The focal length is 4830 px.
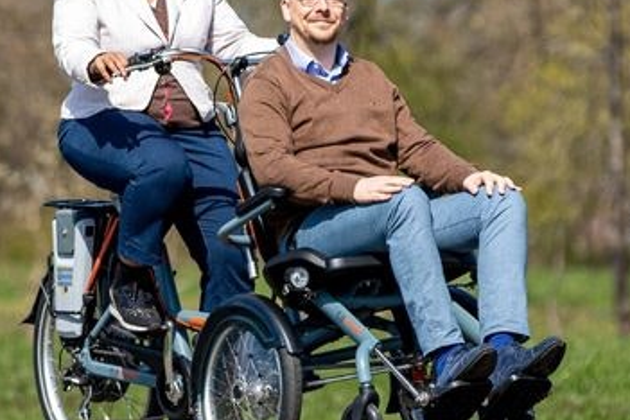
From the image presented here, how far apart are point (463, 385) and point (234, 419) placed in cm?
153

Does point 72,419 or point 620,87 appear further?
point 620,87

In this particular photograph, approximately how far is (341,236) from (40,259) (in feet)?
184

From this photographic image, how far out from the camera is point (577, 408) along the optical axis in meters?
28.0

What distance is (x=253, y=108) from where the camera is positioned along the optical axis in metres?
15.8

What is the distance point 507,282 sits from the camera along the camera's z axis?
14889mm

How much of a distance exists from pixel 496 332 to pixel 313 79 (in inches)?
58.6

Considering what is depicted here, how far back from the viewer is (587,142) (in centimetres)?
7699

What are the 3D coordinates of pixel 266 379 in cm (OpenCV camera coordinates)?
(-16, 54, 1551)

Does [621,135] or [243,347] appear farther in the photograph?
[621,135]

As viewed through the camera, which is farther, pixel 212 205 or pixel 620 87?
pixel 620 87

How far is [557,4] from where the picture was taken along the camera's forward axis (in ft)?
232

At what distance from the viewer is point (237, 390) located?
51.7 ft

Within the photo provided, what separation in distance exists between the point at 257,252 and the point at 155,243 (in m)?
0.36

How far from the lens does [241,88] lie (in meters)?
16.8

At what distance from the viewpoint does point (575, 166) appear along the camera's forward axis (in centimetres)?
7693

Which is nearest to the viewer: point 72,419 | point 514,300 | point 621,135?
point 514,300

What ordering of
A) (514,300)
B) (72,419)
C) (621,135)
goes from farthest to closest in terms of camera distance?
(621,135) → (72,419) → (514,300)

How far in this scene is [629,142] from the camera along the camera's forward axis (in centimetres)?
7480

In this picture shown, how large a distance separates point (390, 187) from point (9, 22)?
58.0 metres

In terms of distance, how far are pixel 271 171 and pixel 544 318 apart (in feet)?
196

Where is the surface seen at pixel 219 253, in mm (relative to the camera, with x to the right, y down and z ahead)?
(-329, 152, 16713)

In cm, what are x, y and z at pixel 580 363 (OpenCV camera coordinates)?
(174, 100, 3162)
